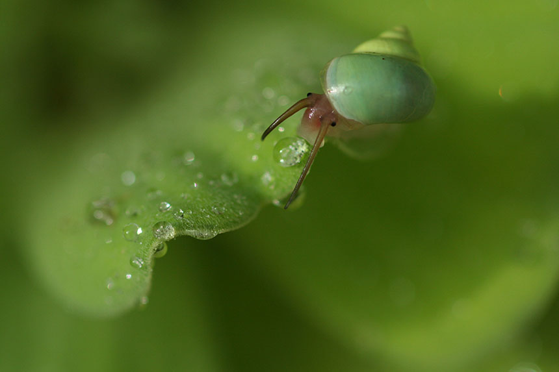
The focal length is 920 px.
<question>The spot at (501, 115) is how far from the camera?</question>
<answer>9.4 cm.</answer>
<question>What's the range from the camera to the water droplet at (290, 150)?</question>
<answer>7.8 cm.</answer>
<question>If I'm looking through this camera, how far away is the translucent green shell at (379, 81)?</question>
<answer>7.4 cm.</answer>
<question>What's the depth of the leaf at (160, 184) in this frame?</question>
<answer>8.4 cm.</answer>
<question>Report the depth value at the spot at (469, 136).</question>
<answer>9.5 cm.</answer>
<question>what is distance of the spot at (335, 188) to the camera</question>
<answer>9.7 cm.</answer>
